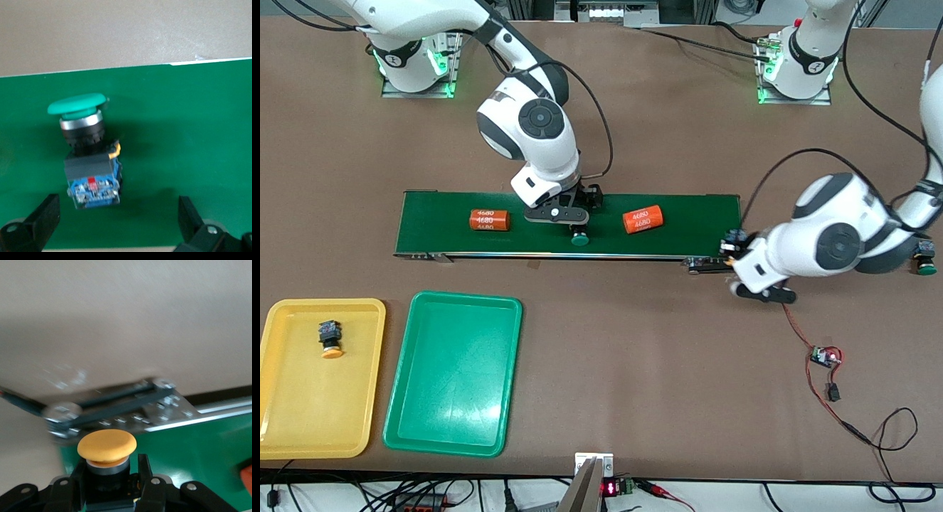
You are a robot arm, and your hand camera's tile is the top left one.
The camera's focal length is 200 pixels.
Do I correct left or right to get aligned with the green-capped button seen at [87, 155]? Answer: left
